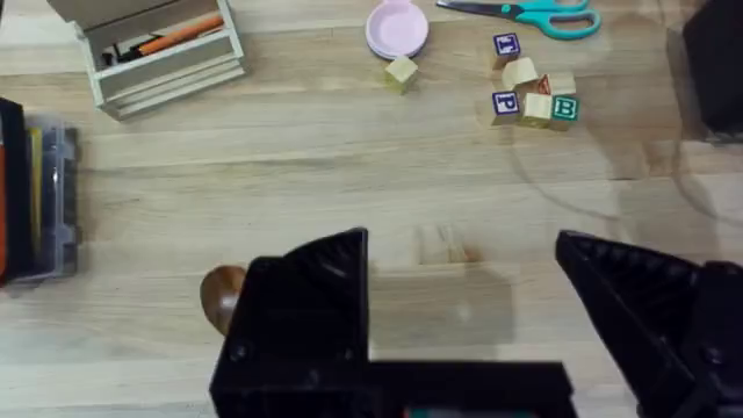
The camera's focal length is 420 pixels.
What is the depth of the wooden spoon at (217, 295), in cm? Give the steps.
Physical span ~ 6.3 cm
Opposite edges: (210, 322), (227, 266)
Span in pixels = sqrt((227 - 210)**2 + (322 - 266)**2) = 59 px
Distance from the camera = focal length * physical span / span in pixels = 420 * 6.3 / 59 = 44.8 cm
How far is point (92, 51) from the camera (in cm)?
53.4
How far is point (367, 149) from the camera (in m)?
0.53
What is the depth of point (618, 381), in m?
0.45
